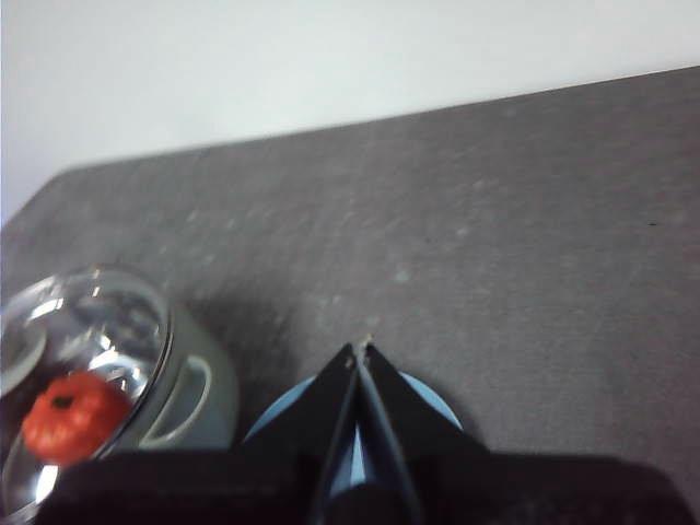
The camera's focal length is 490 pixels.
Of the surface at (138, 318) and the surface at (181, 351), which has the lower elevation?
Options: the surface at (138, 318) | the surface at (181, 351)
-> the surface at (138, 318)
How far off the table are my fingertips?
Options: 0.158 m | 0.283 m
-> 0.283 m
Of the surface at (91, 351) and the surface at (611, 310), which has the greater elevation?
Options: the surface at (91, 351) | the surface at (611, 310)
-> the surface at (91, 351)
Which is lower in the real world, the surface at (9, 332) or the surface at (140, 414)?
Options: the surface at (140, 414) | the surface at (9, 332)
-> the surface at (140, 414)
